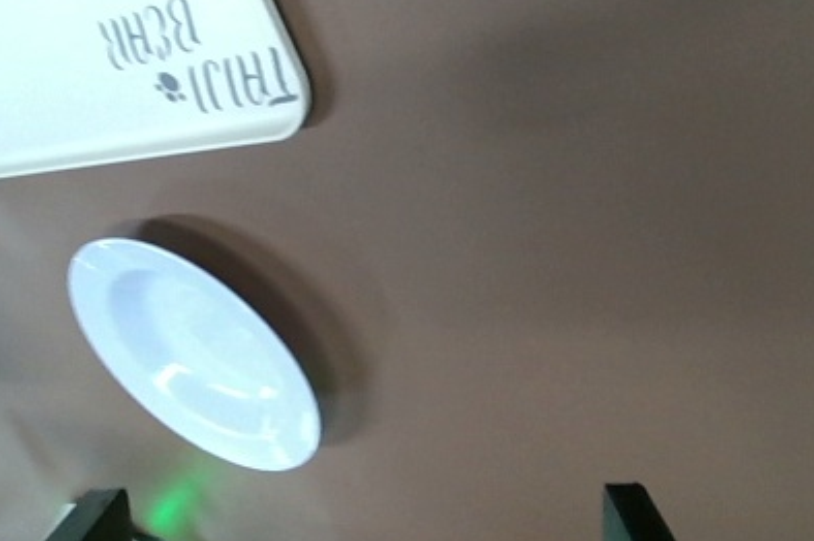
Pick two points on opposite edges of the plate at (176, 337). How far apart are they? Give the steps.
Actual span ≈ 22.0 cm
Edge pixels: (84, 245), (302, 463)
Apparent span = √((302 − 84)² + (463 − 245)²) = 308 px
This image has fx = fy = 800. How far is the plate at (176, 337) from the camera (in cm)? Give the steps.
Distance from the camera = focal length × actual span / apparent span = 800 × 22.0 / 308 = 57.1 cm
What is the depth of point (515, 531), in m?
0.57
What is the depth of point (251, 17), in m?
0.41
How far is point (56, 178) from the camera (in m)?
0.59
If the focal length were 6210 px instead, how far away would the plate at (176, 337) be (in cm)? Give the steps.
Distance from the camera = focal length × actual span / apparent span = 6210 × 22.0 / 308 = 443.6 cm
